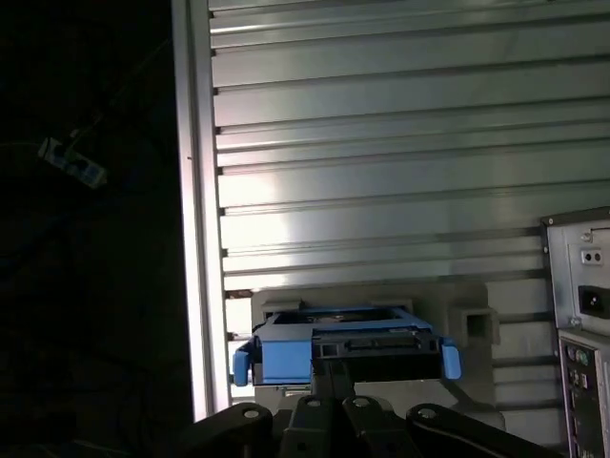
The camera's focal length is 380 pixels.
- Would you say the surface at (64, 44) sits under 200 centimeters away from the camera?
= Yes
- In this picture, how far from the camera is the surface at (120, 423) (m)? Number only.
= 1.191
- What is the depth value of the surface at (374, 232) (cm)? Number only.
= 35.7
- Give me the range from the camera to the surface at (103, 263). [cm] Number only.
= 120.3
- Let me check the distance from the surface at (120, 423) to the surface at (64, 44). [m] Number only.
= 1.252
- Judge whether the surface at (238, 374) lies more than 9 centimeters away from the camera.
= Yes
